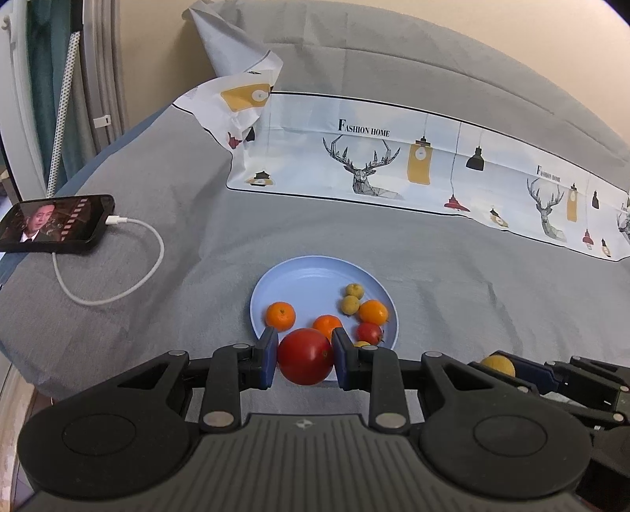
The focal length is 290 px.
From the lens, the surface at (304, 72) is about 22.4 in away.
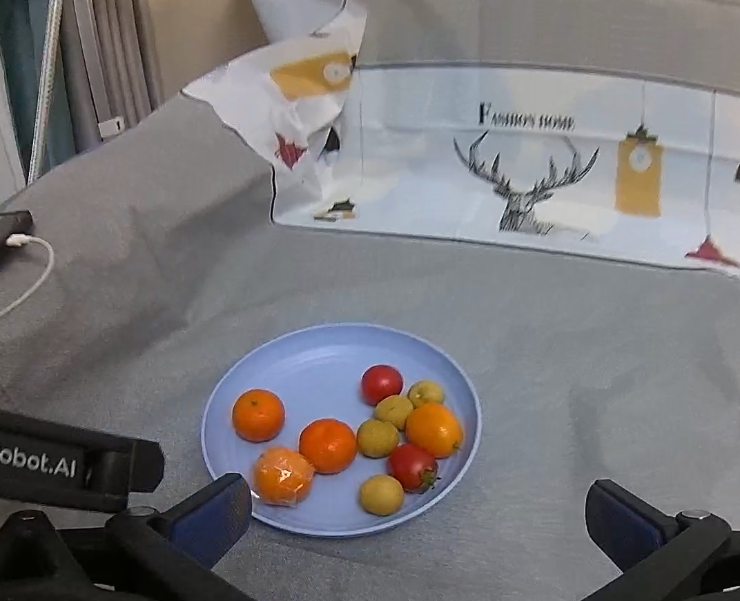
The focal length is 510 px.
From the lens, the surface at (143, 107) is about 38.7 in away.
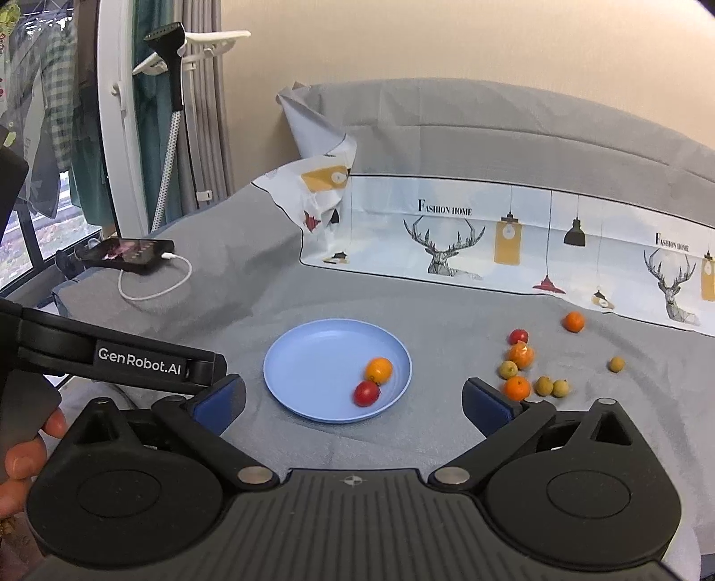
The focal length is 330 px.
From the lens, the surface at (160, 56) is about 23.2 in away.
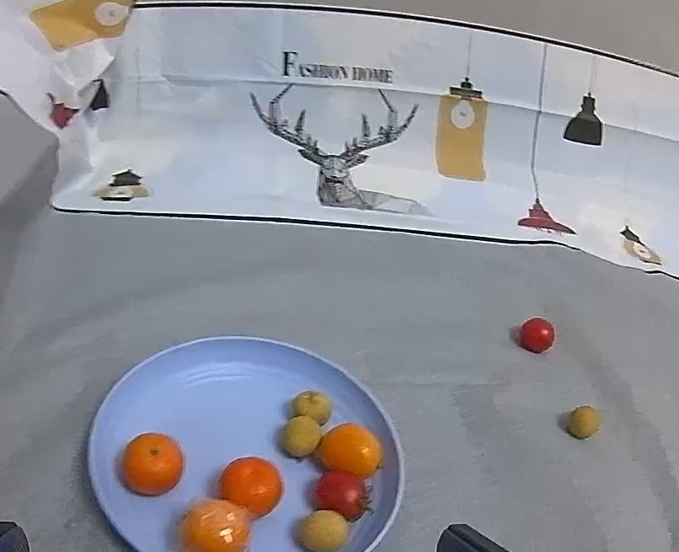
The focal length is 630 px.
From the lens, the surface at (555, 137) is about 29.7 in away.
